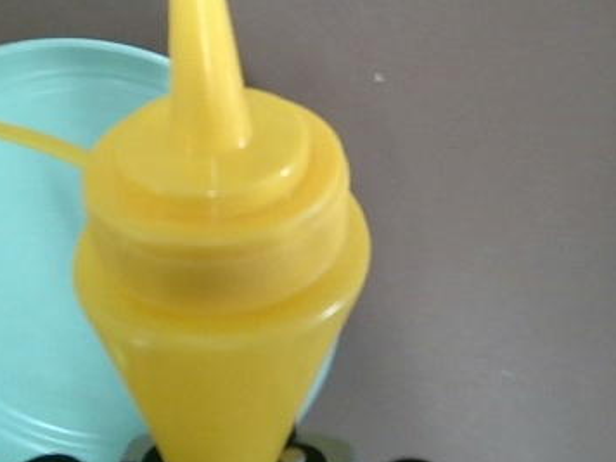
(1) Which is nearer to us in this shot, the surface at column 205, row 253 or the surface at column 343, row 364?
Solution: The surface at column 205, row 253
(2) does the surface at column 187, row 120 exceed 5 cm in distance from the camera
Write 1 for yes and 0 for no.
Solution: 1
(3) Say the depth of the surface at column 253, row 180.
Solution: 10.0 cm
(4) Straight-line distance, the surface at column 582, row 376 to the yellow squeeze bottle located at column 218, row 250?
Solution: 26.8 cm
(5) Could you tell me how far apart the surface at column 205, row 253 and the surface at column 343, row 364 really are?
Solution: 22.2 cm
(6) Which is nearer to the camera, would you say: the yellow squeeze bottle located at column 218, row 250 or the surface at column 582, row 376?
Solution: The yellow squeeze bottle located at column 218, row 250
